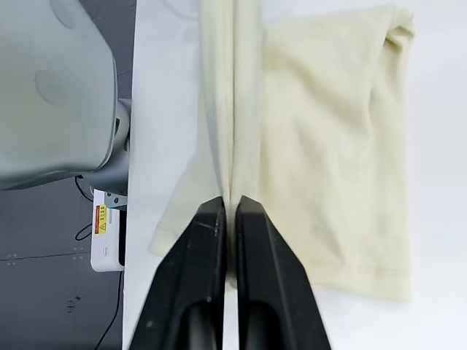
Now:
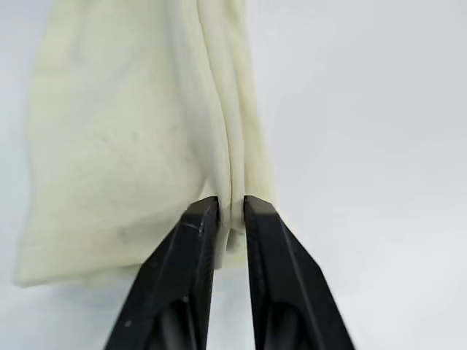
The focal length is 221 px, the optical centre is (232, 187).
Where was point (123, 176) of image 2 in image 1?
[275, 196]
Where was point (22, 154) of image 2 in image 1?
[194, 155]
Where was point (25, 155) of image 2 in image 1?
[196, 157]
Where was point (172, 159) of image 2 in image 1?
[322, 195]
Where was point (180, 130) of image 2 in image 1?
[334, 175]
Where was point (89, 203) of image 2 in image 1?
hidden
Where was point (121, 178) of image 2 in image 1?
[273, 197]
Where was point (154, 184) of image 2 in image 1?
[301, 211]
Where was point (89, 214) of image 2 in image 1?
hidden
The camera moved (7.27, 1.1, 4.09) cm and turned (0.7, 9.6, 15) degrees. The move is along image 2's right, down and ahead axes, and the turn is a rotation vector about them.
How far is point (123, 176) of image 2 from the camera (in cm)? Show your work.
In image 1: (275, 196)
Lens distortion: small
With the camera's turn undone = (275, 196) rotated by (-0.7, -9.6, -15) degrees = (239, 192)
Disparity in x = 239 - 123 = 116 px
Pixels from centre = 239 - 232 = 7 px
Depth = (focal length * move right - pixels from centre * move ahead) / disparity = (221 * 7.27 - 7 * 4.09) / 116 = (1606.67 - 28.63) / 116 = 1578.04 / 116 = 13.6 cm
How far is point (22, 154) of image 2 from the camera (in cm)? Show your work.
In image 1: (194, 155)
Lens distortion: small
With the camera's turn undone = (194, 155) rotated by (-0.7, -9.6, -15) degrees = (148, 173)
Disparity in x = 148 - 22 = 126 px
Pixels from centre = 148 - 232 = -84 px
Depth = (focal length * move right - pixels from centre * move ahead) / disparity = (221 * 7.27 - (-84) * 4.09) / 126 = (1606.67 - (-343.56)) / 126 = 1950.23 / 126 = 15.5 cm
